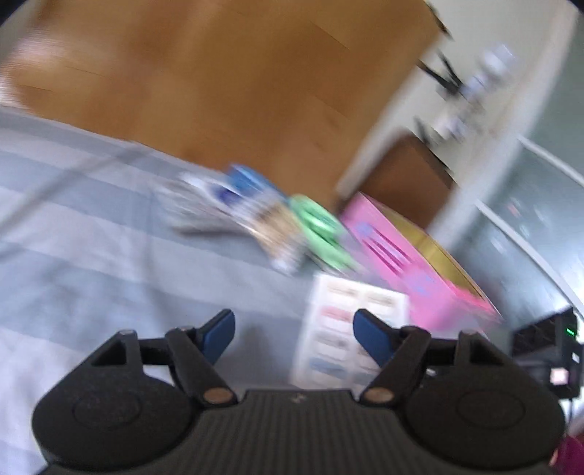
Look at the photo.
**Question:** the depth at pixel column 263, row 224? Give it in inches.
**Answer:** 10.5 in

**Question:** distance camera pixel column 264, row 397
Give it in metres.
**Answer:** 0.059 m

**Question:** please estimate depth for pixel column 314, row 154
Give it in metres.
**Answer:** 0.540 m

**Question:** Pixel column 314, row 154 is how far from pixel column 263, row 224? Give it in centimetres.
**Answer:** 33.1 cm

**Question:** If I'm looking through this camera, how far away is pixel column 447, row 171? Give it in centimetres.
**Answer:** 70.6 cm

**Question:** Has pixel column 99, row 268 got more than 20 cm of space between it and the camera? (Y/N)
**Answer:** N

